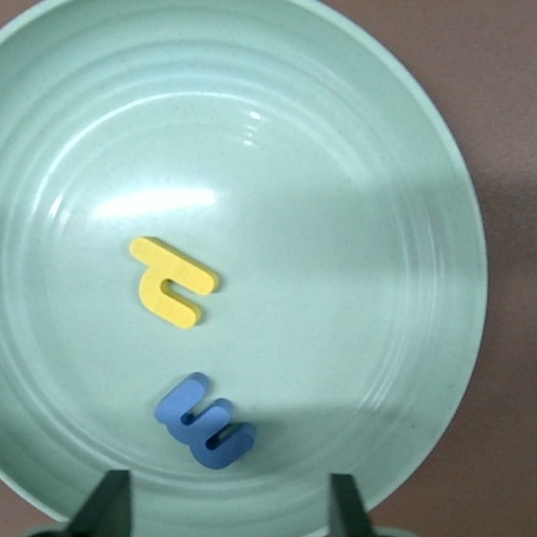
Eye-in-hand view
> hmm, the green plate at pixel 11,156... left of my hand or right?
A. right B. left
B
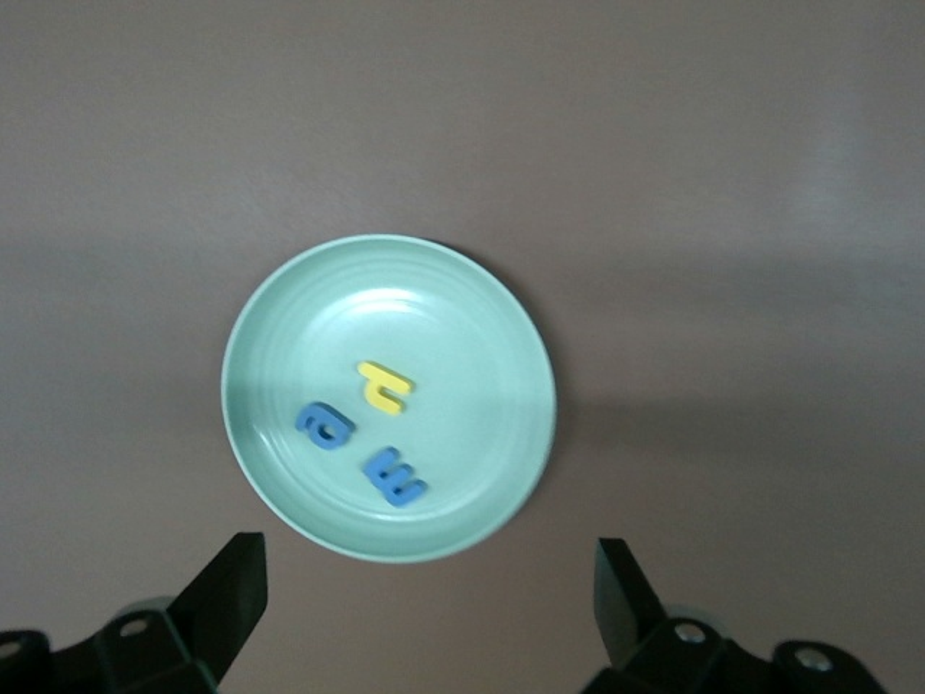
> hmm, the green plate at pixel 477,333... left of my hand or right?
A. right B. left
A
